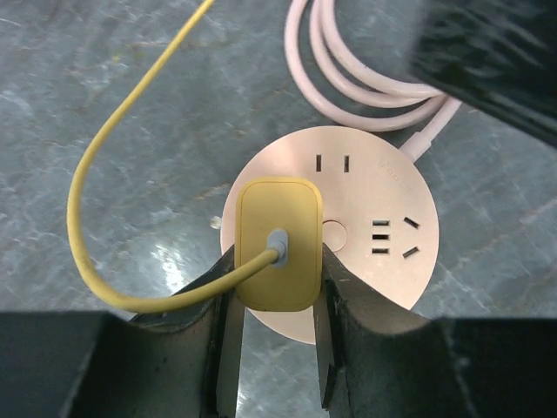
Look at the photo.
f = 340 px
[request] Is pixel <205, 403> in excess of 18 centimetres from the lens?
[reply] No.
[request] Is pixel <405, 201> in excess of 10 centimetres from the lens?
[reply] Yes.
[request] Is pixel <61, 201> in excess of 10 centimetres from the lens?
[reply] Yes.
